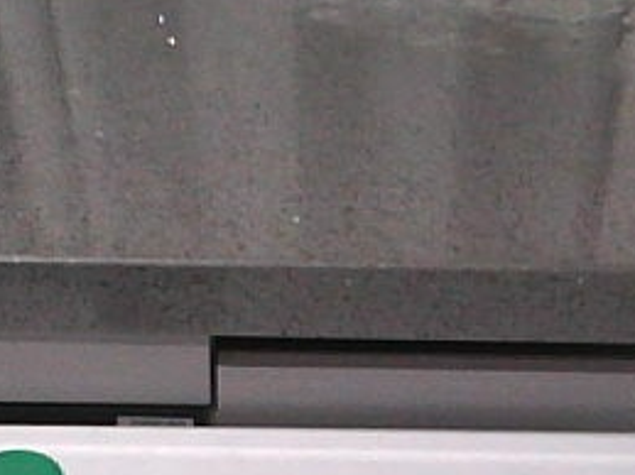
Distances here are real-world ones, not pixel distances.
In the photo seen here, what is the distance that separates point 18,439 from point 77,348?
0.054 meters

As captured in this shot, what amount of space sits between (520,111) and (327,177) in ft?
0.533

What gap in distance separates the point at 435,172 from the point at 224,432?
0.596ft

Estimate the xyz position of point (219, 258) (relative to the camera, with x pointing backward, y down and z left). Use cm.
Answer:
(-55.6, 1.0, 4.5)

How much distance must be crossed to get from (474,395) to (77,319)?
7.85 inches

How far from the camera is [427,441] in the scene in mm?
594

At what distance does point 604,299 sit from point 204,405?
7.92 inches

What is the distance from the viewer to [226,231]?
1.907ft

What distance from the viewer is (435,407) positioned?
1.982 feet

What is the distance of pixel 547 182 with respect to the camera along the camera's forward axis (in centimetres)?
64.8

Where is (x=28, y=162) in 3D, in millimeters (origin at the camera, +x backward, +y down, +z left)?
(-657, -41, 158)

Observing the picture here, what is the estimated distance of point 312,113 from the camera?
73.7cm

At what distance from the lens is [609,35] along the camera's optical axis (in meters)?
0.902

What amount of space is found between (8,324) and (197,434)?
0.107 m

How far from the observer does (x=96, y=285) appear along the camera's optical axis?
553 mm

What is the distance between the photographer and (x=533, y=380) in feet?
1.959

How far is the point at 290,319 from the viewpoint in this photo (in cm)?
56.3

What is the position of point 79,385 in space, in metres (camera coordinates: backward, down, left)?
(-0.597, 0.074, 0.119)

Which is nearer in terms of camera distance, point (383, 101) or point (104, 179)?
point (104, 179)
